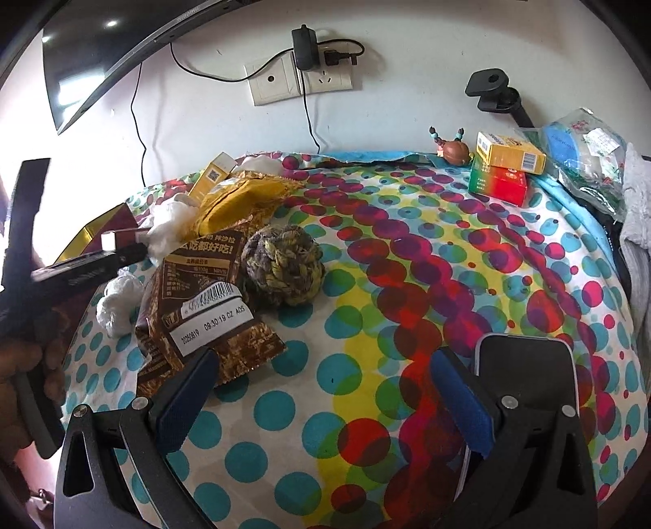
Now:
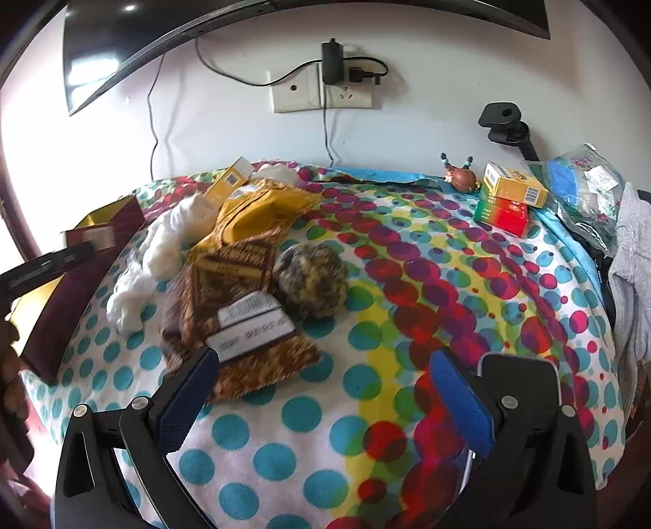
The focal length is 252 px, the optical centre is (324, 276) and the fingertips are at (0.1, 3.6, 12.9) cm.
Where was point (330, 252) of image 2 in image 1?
[298, 233]
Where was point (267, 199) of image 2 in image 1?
[243, 189]
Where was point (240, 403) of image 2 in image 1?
[215, 400]
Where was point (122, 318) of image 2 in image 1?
[111, 321]
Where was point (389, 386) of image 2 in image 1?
[370, 378]
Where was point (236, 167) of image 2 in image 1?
[216, 162]
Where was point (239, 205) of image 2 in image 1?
[217, 199]
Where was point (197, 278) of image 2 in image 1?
[165, 273]
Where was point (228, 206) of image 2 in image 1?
[207, 200]
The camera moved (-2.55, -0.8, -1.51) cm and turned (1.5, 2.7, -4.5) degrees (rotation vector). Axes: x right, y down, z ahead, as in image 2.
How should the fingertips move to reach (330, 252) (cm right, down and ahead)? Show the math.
Match in image 1: (298, 233)
Lens distortion: small
Corrected for the turn = (298, 233) rotated by (-1.5, -2.7, 4.5) degrees = (289, 237)
Disparity in x = 289 - 330 = -41 px
Pixels from centre = 289 - 324 = -35 px
Depth = (focal length × move right - pixels from centre × move ahead) / disparity = (252 × (-2.55) - (-35) × (-1.51)) / (-41) = (-642.6 - 52.85) / (-41) = -695.45 / (-41) = 17.0 cm
Right of the camera = (x - centre x) × depth / focal length = (330 - 324) × 17.0 / 252 = 0.4 cm
Down from the camera = (y - centre y) × depth / focal length = (252 - 276) × 17.0 / 252 = -1.6 cm
Offset = (right, down, depth) - fingertips = (0.4, -1.6, 17.0) - (0.1, 3.6, 12.9) = (0.3, -5.2, 4.1) cm
Would the fingertips close on that exact spot? no
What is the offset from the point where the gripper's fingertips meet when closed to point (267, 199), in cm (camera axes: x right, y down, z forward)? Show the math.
Match in image 1: (243, 189)
Lens distortion: too large to triangulate
Depth by eye ≈ 23.5 cm
Right of the camera ≈ -5.6 cm
Down from the camera ≈ -7.6 cm
Offset = (right, down, depth) - fingertips = (-5.6, -7.6, 23.5) - (0.1, 3.6, 12.9) = (-5.7, -11.2, 10.6) cm
Would the fingertips close on that exact spot? no
